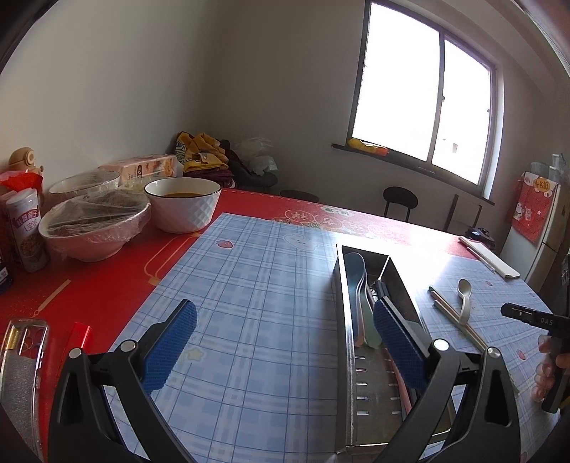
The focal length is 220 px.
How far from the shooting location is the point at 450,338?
20.7 centimetres

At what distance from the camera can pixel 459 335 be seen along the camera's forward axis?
0.693ft

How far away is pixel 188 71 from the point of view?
0.735m

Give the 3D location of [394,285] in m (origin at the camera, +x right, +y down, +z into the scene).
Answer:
(0.155, 0.067, 0.272)

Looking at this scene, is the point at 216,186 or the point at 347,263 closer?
the point at 347,263

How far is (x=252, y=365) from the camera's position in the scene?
0.548 feet

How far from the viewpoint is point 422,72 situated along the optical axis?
1.035 metres

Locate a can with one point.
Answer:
[27, 232]

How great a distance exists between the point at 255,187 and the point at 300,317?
0.925m

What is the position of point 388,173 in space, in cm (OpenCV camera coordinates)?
(68.1, -40.8, 126.6)

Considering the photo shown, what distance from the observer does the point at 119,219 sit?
223mm

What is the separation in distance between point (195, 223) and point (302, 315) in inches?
9.27

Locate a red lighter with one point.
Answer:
[80, 335]

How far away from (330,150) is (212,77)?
85.7 centimetres

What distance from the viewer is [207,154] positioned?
83.5 centimetres

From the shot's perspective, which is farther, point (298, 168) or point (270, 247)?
point (298, 168)

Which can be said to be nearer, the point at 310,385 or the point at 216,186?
the point at 310,385

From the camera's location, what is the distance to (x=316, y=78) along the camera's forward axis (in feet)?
3.509

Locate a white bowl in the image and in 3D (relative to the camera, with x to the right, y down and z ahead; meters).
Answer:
[184,207], at (-0.157, -0.047, 0.319)

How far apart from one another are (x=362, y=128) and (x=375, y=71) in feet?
1.537
